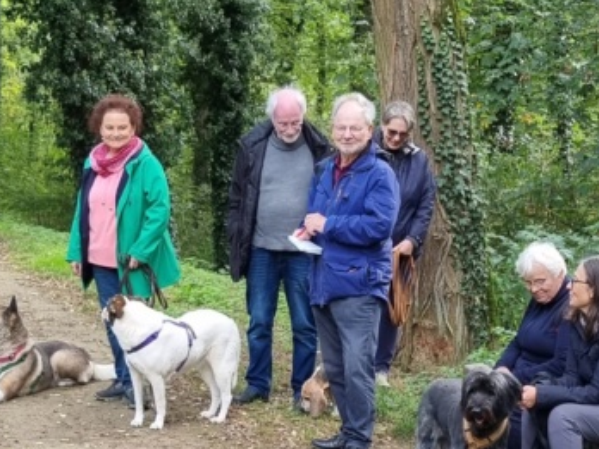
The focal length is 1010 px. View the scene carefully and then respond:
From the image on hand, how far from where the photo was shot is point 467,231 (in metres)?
8.59

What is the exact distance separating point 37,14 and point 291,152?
12043mm

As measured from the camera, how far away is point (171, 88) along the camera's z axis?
60.8 ft

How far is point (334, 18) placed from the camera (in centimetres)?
2323

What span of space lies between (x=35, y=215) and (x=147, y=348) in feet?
56.7

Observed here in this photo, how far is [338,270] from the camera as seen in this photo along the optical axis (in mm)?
6056

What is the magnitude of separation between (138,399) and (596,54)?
20.9ft

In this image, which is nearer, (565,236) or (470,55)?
(565,236)

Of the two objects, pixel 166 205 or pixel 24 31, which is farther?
pixel 24 31

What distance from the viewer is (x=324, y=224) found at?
6.09m

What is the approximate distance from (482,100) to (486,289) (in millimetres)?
4427

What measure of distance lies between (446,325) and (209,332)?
247 centimetres

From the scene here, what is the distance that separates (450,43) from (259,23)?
11591 mm

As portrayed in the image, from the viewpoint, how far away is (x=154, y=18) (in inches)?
712

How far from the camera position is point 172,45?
18489 mm

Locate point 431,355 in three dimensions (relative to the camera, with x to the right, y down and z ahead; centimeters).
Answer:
(113, 113, 862)

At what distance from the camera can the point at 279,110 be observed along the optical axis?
22.7ft

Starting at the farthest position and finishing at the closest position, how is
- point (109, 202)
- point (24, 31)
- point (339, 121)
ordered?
point (24, 31), point (109, 202), point (339, 121)

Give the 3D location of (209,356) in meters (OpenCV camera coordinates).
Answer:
(-0.63, 0.93, 7.08)

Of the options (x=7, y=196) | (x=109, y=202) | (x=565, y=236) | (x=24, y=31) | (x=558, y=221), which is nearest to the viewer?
(x=109, y=202)

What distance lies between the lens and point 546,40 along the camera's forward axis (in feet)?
36.2

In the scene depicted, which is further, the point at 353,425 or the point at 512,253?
the point at 512,253

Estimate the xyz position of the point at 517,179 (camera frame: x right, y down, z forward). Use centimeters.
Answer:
(286, -59, 1316)
